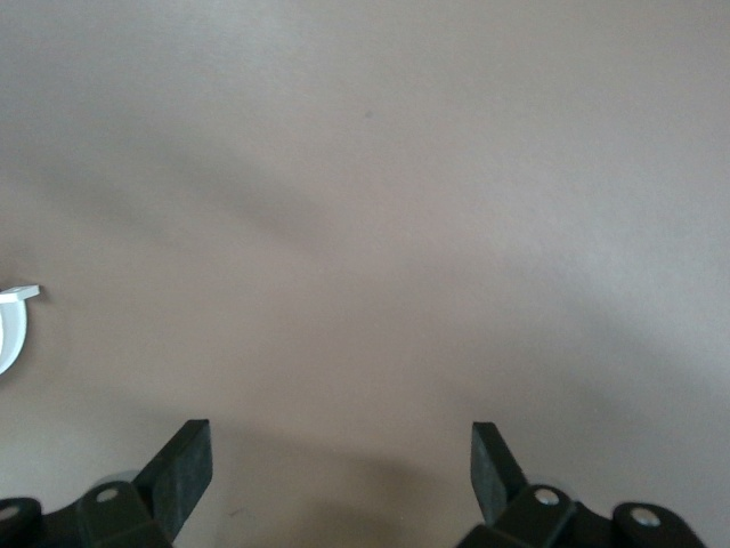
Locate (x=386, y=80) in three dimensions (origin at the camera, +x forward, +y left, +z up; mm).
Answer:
(312, -12, 140)

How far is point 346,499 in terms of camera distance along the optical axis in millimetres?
415

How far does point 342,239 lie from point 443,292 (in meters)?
0.091

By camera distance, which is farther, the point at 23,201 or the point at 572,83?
the point at 23,201

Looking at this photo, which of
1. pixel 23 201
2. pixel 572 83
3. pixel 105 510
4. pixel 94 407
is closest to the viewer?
pixel 105 510

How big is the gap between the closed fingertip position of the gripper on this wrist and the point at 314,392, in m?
0.226

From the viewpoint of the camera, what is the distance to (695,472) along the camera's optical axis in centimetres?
39.2

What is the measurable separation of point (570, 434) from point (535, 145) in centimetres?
24.9

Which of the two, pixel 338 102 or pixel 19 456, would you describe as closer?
pixel 338 102

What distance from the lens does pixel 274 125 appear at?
32.3cm

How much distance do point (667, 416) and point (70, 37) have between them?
0.556 metres

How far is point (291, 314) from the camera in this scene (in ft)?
1.196

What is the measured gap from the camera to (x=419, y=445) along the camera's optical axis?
1.296 feet

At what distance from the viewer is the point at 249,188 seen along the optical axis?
0.337 metres

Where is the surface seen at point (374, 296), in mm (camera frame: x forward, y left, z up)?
(357, -5, -14)

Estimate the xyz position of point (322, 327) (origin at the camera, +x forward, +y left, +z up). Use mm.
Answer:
(367, 38, -40)

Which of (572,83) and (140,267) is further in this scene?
(140,267)

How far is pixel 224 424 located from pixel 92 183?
22.8 centimetres

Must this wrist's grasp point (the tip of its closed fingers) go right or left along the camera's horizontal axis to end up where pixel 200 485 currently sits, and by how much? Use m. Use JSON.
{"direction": "left", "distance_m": 0.044}

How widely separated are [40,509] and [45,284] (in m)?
0.328

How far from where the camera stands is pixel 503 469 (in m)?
0.119

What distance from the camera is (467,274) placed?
34.9 cm

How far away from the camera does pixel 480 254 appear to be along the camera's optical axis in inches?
13.55

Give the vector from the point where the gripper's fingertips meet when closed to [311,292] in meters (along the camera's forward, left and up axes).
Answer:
(0.194, 0.035, 0.051)

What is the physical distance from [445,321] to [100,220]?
28.7 centimetres

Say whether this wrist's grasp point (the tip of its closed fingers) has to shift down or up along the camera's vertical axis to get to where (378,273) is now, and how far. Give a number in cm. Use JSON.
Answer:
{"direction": "up", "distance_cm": 6.7}

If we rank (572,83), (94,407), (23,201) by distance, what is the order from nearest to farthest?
(572,83), (23,201), (94,407)
